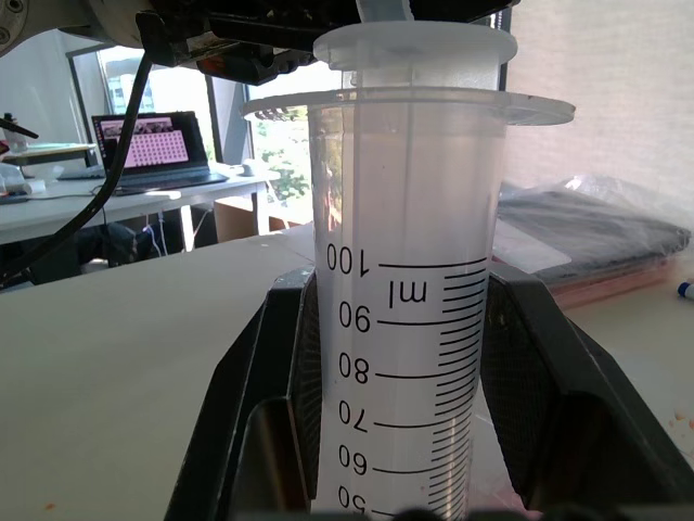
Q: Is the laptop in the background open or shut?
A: The laptop is open, with its screen lit.
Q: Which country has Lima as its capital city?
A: Lima is the capital of Peru.
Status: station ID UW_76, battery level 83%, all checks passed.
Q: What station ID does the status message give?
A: The station ID is UW_76.
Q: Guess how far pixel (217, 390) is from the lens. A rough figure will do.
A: 6 centimetres.
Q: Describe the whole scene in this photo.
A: A black gripper holds a large translucent plastic syringe with upside-down millilitre markings above a pale table. Behind it, an open laptop sits on a white desk near bright windows. On the right, a dark item in clear plastic wrapping lies on the table.
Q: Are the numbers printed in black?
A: Yes, the printed numbers are black.
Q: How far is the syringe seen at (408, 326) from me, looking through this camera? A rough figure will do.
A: 7 centimetres.
